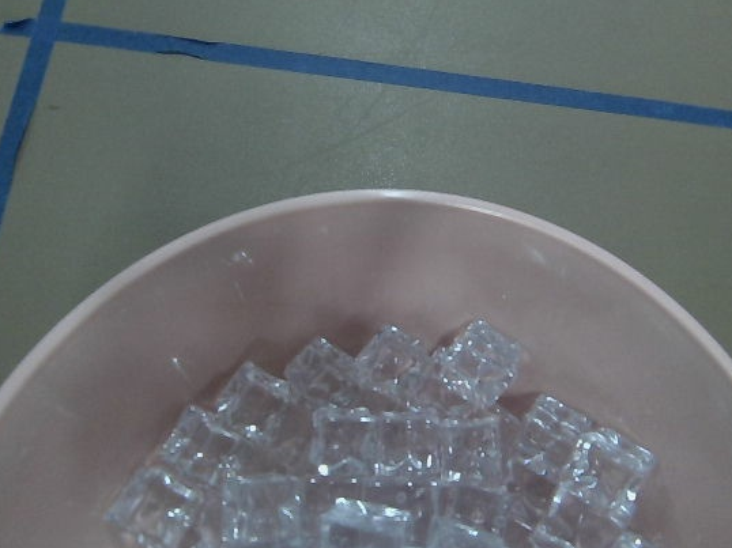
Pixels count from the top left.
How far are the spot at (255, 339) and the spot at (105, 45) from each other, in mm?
162
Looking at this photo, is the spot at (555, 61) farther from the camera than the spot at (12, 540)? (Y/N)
Y
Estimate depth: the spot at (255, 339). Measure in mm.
205
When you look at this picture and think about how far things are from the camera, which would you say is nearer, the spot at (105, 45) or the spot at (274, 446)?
spot at (274, 446)
